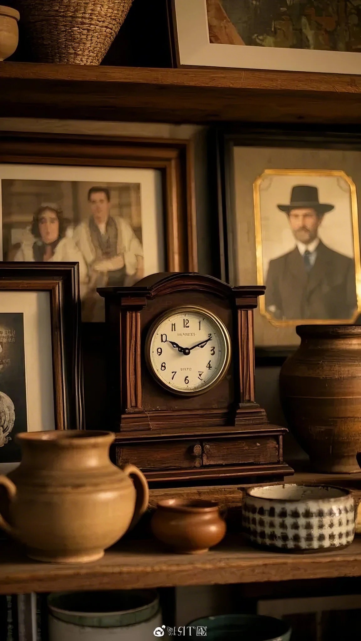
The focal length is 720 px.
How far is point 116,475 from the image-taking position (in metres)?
1.01

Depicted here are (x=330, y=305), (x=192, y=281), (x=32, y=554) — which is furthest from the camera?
(x=330, y=305)

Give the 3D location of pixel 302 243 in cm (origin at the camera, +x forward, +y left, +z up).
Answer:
(144, -25, 16)

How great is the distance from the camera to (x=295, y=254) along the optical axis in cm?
143

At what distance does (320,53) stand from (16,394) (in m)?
0.84

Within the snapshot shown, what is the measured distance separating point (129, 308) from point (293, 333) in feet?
1.32

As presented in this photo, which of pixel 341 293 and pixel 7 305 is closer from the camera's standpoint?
pixel 7 305

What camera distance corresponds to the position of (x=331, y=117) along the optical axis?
4.66ft

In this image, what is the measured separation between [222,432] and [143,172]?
1.77 feet

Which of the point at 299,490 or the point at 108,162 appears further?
the point at 108,162

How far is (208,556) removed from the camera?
1.03 m

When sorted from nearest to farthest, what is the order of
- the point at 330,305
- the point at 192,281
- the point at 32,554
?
the point at 32,554 < the point at 192,281 < the point at 330,305

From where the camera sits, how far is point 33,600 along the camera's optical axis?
3.66 ft

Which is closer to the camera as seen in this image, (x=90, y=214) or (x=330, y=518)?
(x=330, y=518)

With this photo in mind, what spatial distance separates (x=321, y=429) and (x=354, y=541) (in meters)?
0.20

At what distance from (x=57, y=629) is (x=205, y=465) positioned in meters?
0.33

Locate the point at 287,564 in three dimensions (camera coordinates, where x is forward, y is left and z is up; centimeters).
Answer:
(101, -15, -35)

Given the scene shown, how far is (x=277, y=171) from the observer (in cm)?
143

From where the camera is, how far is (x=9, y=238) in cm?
131

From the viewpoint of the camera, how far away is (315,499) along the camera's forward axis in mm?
1052

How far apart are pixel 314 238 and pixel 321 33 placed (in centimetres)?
39

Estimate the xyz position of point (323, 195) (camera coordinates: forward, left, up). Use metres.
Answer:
(1.45, -0.29, 0.25)

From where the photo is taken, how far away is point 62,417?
121cm
